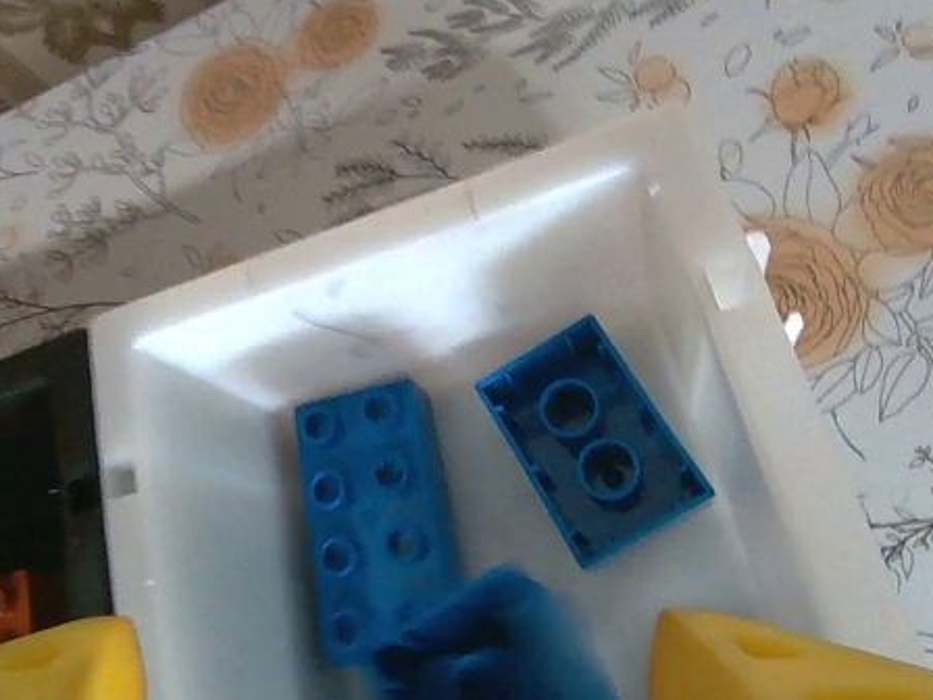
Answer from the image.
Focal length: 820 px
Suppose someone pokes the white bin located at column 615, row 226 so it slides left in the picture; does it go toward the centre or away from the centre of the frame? toward the centre
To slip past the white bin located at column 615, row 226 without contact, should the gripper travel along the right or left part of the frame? left
